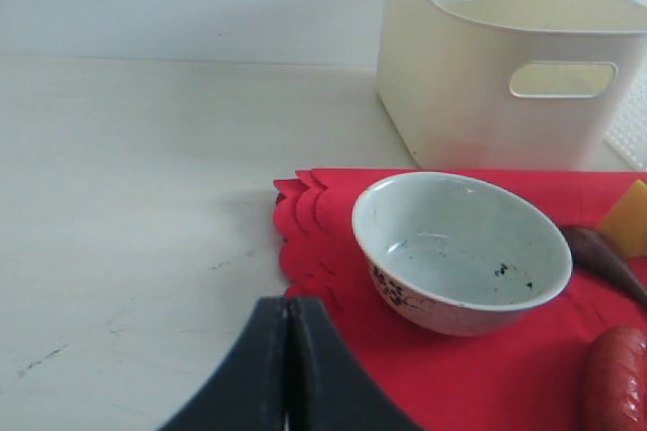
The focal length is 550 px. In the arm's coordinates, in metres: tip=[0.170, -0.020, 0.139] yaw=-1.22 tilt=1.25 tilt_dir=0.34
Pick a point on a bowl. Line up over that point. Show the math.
Bowl: pixel (464, 257)
Where the gripper would land: below the image
Gap right in the image: about 0.125 m
Gap up in the image: about 0.187 m
Image right, in the arm's axes = (cos(yaw), sin(yaw)) = (cos(-1.22), sin(-1.22)) = (0.344, -0.939)
Image up, in the arm's axes = (-sin(yaw), cos(yaw)) = (0.939, 0.344)
Move = gap right * image right + gap up * image up = 0.125 * (0.344, -0.939) + 0.187 * (0.939, 0.344) = (0.219, -0.053) m
Goal = tip + move = (0.170, -0.020) + (0.219, -0.053) = (0.389, -0.073) m
Distance to move = sqrt(0.219^2 + (-0.053)^2) = 0.225 m
Already lined up (within 0.02 m)? 0.225 >= 0.02, so no
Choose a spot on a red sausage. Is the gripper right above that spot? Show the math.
Red sausage: pixel (614, 382)
Where the gripper would land: below the image
Gap right in the image: about 0.168 m
Gap up in the image: about 0.082 m
Image right, in the arm's axes = (cos(yaw), sin(yaw)) = (cos(-1.22), sin(-1.22)) = (0.344, -0.939)
Image up, in the arm's axes = (-sin(yaw), cos(yaw)) = (0.939, 0.344)
Move = gap right * image right + gap up * image up = 0.168 * (0.344, -0.939) + 0.082 * (0.939, 0.344) = (0.135, -0.130) m
Goal = tip + move = (0.170, -0.020) + (0.135, -0.130) = (0.305, -0.150) m
Distance to move = sqrt(0.135^2 + (-0.130)^2) = 0.187 m
Lined up (within 0.02 m)? 0.187 >= 0.02, so no
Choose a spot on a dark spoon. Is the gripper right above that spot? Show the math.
Dark spoon: pixel (593, 254)
Where the gripper would land: below the image
Gap right in the image: about 0.212 m
Gap up in the image: about 0.192 m
Image right, in the arm's axes = (cos(yaw), sin(yaw)) = (cos(-1.22), sin(-1.22)) = (0.344, -0.939)
Image up, in the arm's axes = (-sin(yaw), cos(yaw)) = (0.939, 0.344)
Move = gap right * image right + gap up * image up = 0.212 * (0.344, -0.939) + 0.192 * (0.939, 0.344) = (0.253, -0.133) m
Goal = tip + move = (0.170, -0.020) + (0.253, -0.133) = (0.423, -0.153) m
Distance to move = sqrt(0.253^2 + (-0.133)^2) = 0.286 m
Lined up (within 0.02 m)? 0.286 >= 0.02, so no
